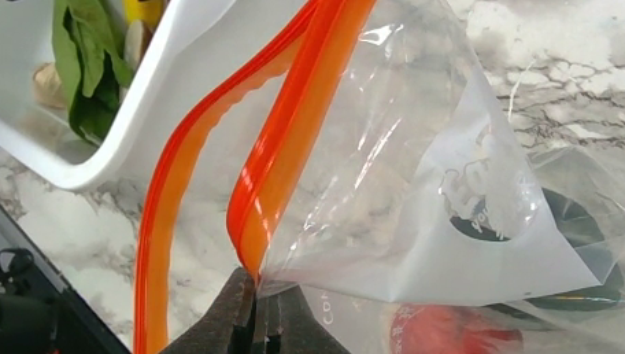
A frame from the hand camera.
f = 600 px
ok so pixel column 311, row 323 and pixel column 89, row 0, which one is further away from the camera in this shot
(a) pixel column 89, row 0
(b) pixel column 311, row 323
(a)
Okay, pixel column 288, row 158 versus pixel column 258, row 350: which one's closer to the camera?
(a) pixel column 288, row 158
(b) pixel column 258, row 350
(b)
Guess how far pixel column 92, row 58 is from the lens.
(a) 23.6 cm
(b) 51.8 cm
(b)
